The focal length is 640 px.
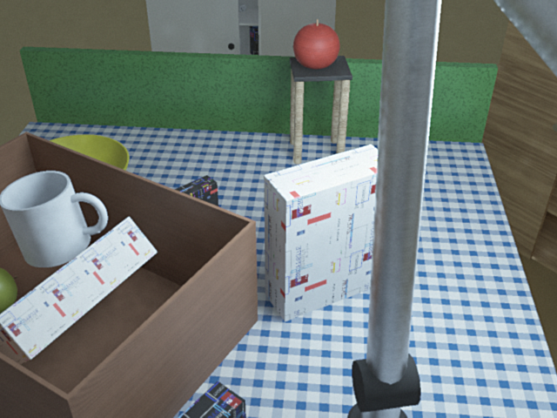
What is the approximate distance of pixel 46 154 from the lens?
0.93 meters

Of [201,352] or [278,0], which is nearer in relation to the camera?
[201,352]

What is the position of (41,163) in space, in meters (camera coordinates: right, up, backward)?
(-0.351, 0.068, -0.947)

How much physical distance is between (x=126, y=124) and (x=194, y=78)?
18.8 centimetres

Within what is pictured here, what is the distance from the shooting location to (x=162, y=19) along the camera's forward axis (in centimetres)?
258.3

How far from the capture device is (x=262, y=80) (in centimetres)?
125.8

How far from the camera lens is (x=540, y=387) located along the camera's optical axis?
783mm

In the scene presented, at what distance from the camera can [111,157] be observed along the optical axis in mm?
1139

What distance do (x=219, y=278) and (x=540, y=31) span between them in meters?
0.51

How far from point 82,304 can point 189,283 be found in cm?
13.8

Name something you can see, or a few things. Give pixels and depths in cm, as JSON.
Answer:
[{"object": "mug", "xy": [50, 221], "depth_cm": 75.8}, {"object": "box", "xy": [67, 293], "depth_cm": 71.8}]

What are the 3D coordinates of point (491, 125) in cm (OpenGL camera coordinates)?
(68.9, 26.9, -209.4)

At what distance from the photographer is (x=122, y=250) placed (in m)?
0.78

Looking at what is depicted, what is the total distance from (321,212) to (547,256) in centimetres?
164.4

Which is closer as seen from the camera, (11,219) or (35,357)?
(11,219)

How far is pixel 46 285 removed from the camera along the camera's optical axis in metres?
0.71

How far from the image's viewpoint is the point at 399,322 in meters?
0.60

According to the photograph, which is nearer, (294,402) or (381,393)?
(381,393)
